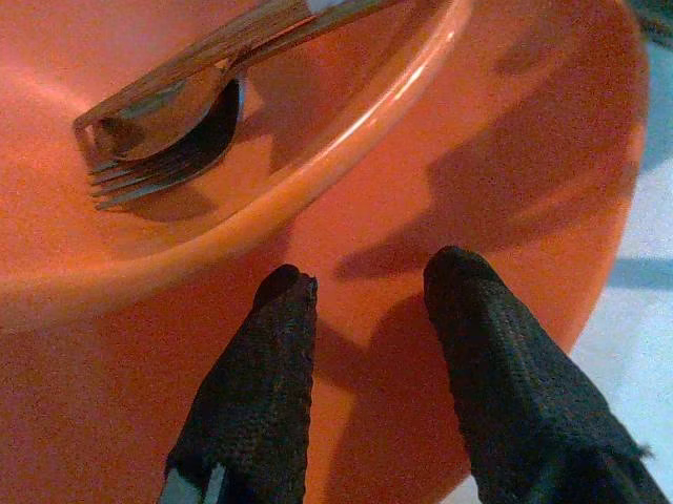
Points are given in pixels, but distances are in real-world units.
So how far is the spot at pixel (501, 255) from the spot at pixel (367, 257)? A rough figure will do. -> 0.03 metres
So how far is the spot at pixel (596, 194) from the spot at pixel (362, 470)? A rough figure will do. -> 0.08 metres
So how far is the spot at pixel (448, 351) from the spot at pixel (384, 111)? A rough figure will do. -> 0.05 metres
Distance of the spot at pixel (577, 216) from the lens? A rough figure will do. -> 0.10 metres
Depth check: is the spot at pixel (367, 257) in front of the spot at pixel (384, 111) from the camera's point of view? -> No
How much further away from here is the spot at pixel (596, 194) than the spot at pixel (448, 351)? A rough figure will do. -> 0.02 metres
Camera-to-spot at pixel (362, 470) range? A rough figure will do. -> 0.08 metres
